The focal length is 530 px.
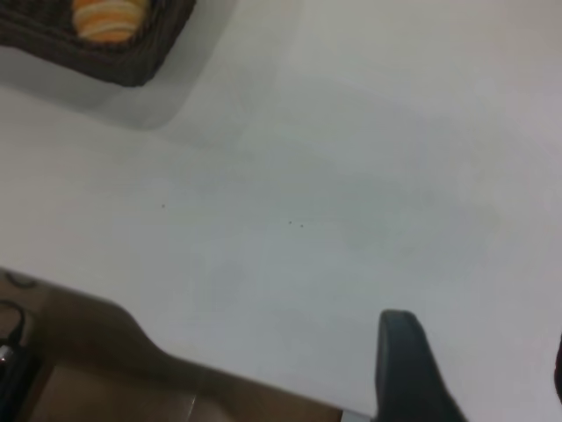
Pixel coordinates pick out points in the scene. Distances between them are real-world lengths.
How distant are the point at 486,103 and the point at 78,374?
0.881 m

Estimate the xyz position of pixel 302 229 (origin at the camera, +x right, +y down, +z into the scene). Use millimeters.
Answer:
(22, 12, 444)

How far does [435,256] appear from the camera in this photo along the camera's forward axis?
0.439 metres

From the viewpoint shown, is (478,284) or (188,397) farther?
(188,397)

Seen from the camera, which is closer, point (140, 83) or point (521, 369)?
point (521, 369)

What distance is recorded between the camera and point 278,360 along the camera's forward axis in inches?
15.90

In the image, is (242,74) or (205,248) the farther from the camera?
(242,74)

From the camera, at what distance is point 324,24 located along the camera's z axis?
0.524 metres

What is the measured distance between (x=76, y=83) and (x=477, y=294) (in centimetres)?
39.2

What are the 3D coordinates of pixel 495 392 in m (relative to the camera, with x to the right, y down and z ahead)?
(0.163, 0.132, 0.401)

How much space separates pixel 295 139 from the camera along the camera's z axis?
1.560 ft

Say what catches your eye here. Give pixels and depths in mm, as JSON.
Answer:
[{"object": "white bench", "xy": [351, 176], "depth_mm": 464}]

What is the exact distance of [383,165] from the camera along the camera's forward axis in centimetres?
46.9

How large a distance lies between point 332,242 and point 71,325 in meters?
0.790

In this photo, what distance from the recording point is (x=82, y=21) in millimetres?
440

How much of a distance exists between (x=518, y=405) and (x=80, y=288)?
0.342 m

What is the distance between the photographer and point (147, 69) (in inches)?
17.80

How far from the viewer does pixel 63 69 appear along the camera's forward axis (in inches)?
19.43
